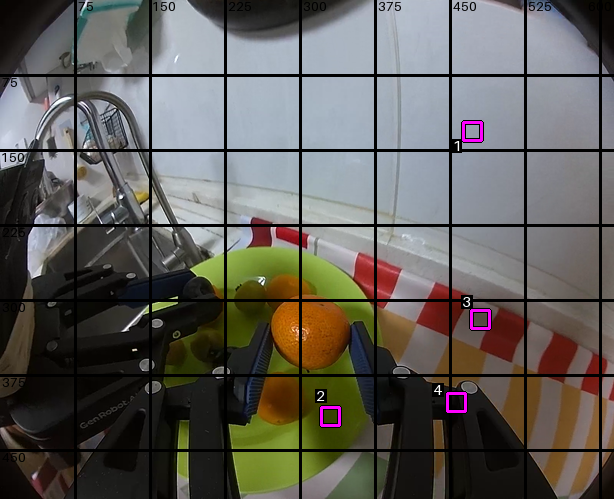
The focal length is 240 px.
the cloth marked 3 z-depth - 0.16 meters
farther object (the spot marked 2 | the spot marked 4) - The spot marked 2
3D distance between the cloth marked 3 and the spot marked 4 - 0.13 meters
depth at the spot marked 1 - 0.11 meters
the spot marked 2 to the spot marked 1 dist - 0.20 meters
